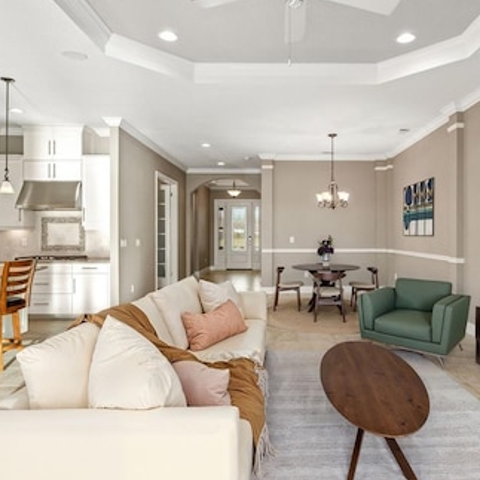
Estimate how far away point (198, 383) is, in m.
1.731
